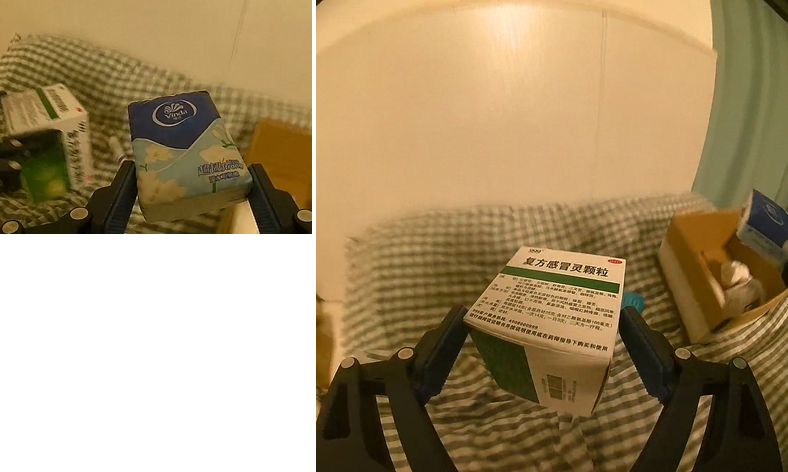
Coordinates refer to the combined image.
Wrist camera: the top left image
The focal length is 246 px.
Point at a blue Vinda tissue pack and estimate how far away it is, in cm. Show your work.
Location: (185, 151)
Opposite edges: (135, 164), (235, 146)
Apparent span = sqrt((235 - 135)**2 + (164 - 146)**2) = 102 px
Actual span ~ 4.7 cm
Distance from the camera = focal length * actual span / apparent span = 246 * 4.7 / 102 = 11.3 cm
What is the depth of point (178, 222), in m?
0.289
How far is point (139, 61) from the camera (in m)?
0.472
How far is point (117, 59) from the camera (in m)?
0.452
